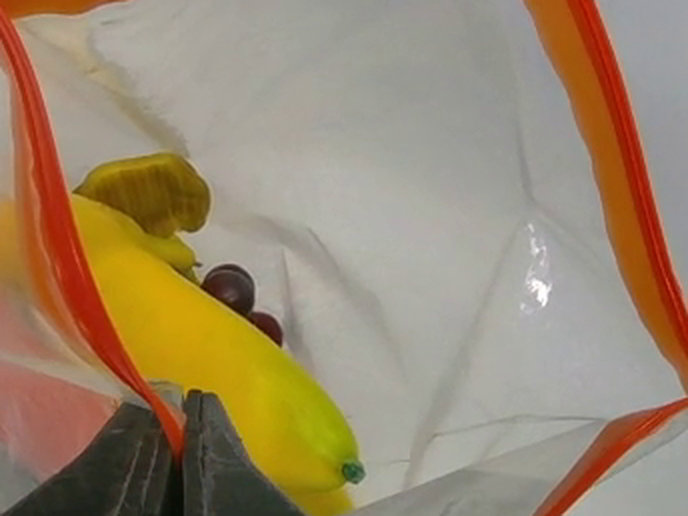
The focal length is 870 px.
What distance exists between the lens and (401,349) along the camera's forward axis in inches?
17.30

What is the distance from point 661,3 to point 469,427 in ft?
1.268

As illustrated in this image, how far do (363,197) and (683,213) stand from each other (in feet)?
0.777

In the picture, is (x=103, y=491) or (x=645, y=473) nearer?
(x=103, y=491)

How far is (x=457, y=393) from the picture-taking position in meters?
0.445

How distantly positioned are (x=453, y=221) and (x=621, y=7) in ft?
0.833

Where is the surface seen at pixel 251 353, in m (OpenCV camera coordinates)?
(-0.023, 0.024, 0.213)

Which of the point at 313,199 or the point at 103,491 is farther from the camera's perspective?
the point at 313,199

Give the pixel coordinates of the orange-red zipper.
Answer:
(573, 59)

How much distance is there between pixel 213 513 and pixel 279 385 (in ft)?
0.401

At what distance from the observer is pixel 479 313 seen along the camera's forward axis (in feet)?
1.553

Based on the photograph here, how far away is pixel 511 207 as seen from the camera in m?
0.513

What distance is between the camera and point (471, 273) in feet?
1.581

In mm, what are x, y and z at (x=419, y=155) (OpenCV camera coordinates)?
(39, -56, 494)

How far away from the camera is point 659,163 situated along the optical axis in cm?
59.6

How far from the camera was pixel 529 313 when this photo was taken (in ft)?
1.605

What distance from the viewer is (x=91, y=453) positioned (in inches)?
4.14

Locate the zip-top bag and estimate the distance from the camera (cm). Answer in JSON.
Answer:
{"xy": [393, 219], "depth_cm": 47.1}
